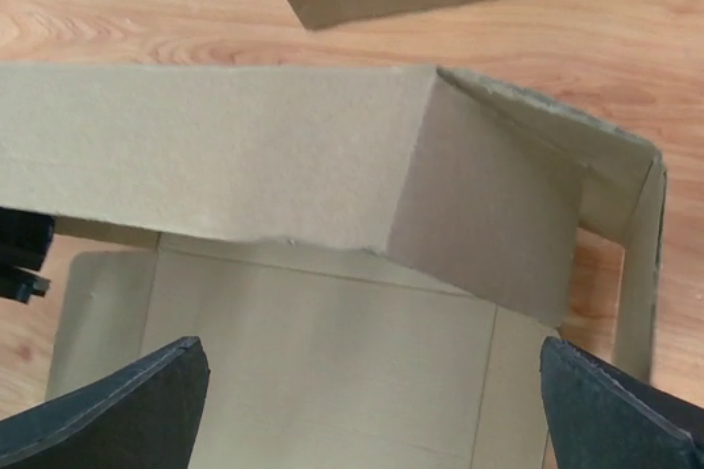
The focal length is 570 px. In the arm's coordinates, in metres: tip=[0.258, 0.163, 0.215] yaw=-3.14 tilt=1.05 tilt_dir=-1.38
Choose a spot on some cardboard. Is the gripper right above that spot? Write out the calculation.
Cardboard: pixel (352, 207)
Where the gripper would land: (473, 360)
Error right in the picture ≈ 0.000 m
Error up in the picture ≈ 0.040 m
Picture right, in the arm's axes = (cos(yaw), sin(yaw)) = (cos(-3.14), sin(-3.14)) = (-1.000, -0.002)
Picture up, in the arm's axes = (-sin(yaw), cos(yaw)) = (0.002, -1.000)
Move = error right × picture right + error up × picture up = 0.000 × (-1.000, -0.002) + 0.040 × (0.002, -1.000) = (0.000, -0.040) m
Target = tip + move = (0.258, 0.163) + (0.000, -0.040) = (0.258, 0.123) m
Distance to move = √(0.000² + (-0.040)²) = 0.040 m
Lined up (within 0.02 m)? 0.040 ≥ 0.02, so no
